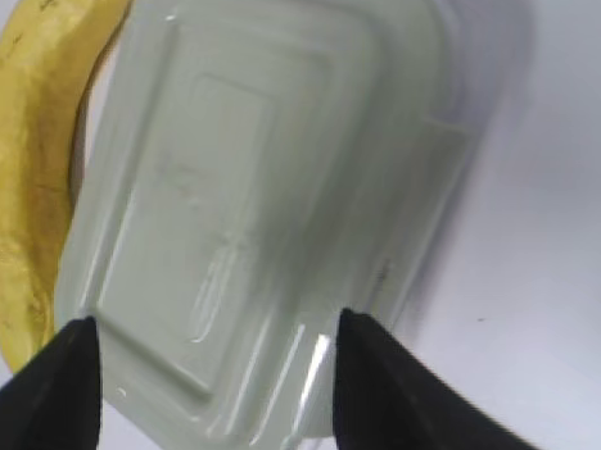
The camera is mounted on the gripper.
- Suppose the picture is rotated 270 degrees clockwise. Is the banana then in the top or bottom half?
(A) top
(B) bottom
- (B) bottom
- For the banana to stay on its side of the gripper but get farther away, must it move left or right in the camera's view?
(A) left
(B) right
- (A) left
